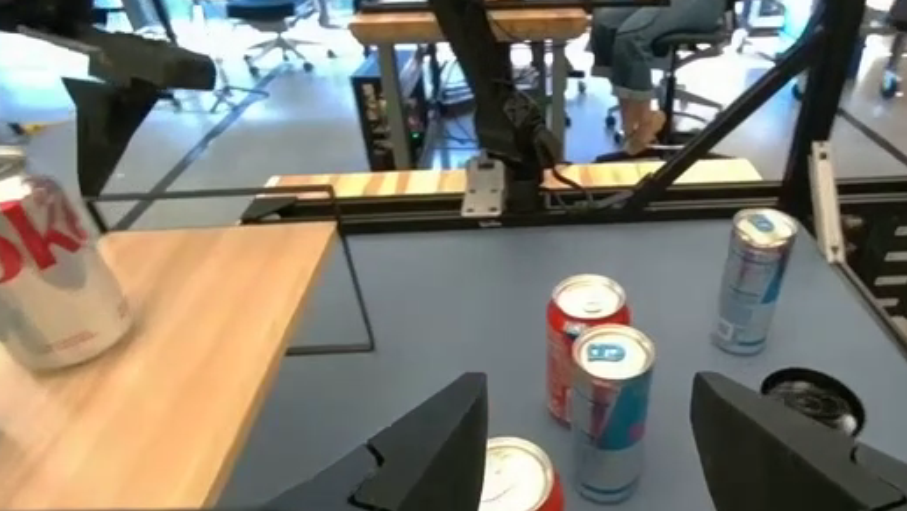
What's the forward offset of the blue-and-silver can at (764,230) from the fingertips along the tool axis (cm)? Tell me briefly. -> Around 39.5 centimetres to go.
Figure out the distance from the fingertips to the red-and-white can at (46,292). I need it in cm. Tell me briefly. -> Looks like 36.5 centimetres.
Could you tell me how far to the left or right the blue-and-silver can at (764,230) is from the fingers (cm)? Tell me briefly. -> Probably 18.9 centimetres to the right.
